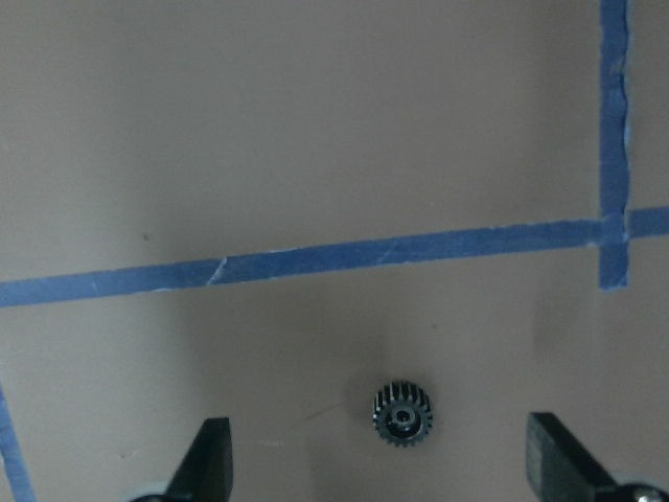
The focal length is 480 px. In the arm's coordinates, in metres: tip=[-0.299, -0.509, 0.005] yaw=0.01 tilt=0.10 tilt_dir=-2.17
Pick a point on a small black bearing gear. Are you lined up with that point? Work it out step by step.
Small black bearing gear: pixel (402, 412)
Where the gripper would land: (374, 390)
Offset right in the image ≈ 0.011 m
Offset up in the image ≈ -0.007 m
Image right, in the arm's axes = (cos(yaw), sin(yaw)) = (cos(0.01), sin(0.01)) = (1.000, 0.010)
Image up, in the arm's axes = (-sin(yaw), cos(yaw)) = (-0.010, 1.000)
Move = offset right × image right + offset up × image up = 0.011 × (1.000, 0.010) + (-0.007) × (-0.010, 1.000) = (0.011, -0.007) m
Target = tip + move = (-0.299, -0.509) + (0.011, -0.007) = (-0.288, -0.516) m
Length of the move = √(0.011² + (-0.007)²) = 0.013 m
Lined up (within 0.02 m)? 0.013 < 0.02, so yes
